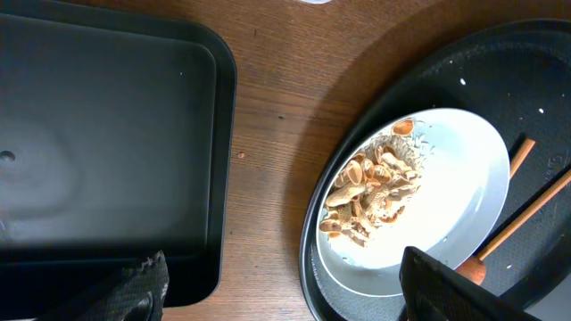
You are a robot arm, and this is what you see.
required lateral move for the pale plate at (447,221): right
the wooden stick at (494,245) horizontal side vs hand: right
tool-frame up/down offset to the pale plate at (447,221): down 0.111 m
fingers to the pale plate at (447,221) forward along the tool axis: 0.165 m
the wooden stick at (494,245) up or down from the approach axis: down
